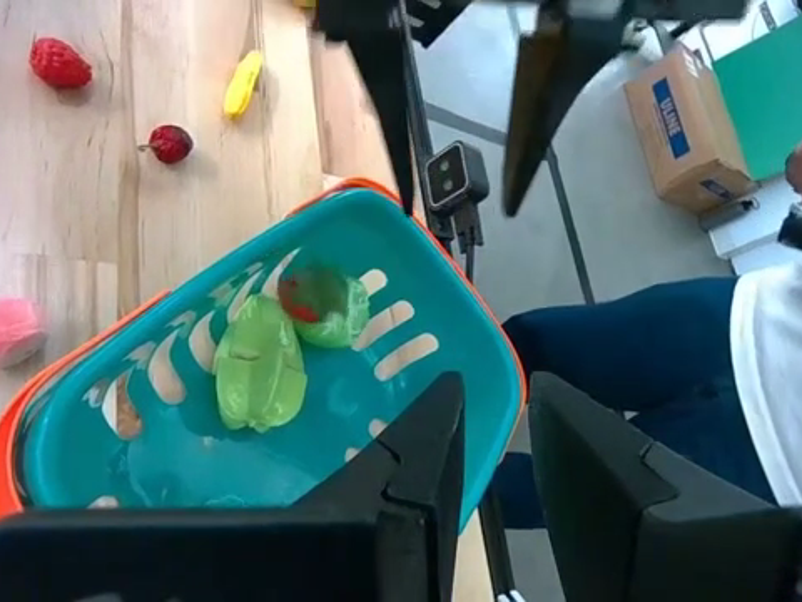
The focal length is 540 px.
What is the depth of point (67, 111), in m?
0.302
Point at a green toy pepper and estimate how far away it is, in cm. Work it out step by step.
Position in the image: (261, 382)
Opposite edges: (244, 302), (269, 427)
Span in the image = √((269 − 244)² + (427 − 302)²) = 127 px
True span ≈ 6.9 cm
Distance = focal length × true span ÷ span in the image = 540 × 6.9 ÷ 127 = 29.3 cm
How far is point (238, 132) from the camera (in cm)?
37.1
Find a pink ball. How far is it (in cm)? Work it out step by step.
Position in the image: (5, 335)
Opposite edges: (4, 298), (4, 367)
Span in the image = 367 − 298 = 69 px
True span ≈ 3.1 cm
Distance = focal length × true span ÷ span in the image = 540 × 3.1 ÷ 69 = 24.3 cm
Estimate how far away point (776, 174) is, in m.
3.001
